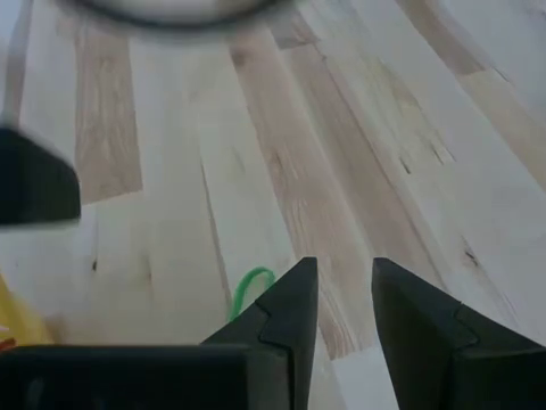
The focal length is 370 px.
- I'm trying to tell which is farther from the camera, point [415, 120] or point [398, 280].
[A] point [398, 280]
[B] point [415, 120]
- B
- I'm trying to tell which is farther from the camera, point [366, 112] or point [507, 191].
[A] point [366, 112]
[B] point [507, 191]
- A
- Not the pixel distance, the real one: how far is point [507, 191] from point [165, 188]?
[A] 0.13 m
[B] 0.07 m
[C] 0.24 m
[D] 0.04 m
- C
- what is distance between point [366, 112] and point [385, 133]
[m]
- 0.03 m
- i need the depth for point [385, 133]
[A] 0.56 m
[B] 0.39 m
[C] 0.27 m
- C
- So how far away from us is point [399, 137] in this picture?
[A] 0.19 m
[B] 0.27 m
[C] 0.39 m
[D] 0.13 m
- B
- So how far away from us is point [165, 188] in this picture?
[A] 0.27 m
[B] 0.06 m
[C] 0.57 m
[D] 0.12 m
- A
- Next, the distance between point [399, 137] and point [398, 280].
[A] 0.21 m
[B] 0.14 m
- A
